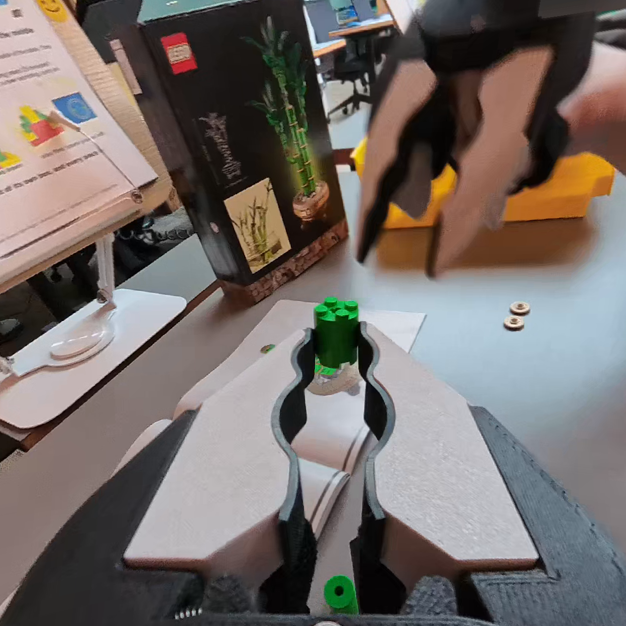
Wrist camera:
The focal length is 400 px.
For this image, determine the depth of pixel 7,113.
39.0 centimeters

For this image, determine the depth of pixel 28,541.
28.7 centimeters

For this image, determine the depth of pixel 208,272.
59.7 centimeters

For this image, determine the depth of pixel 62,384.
44.0 centimeters

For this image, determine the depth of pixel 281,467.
7.7 centimeters

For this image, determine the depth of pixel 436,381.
10.1 centimeters

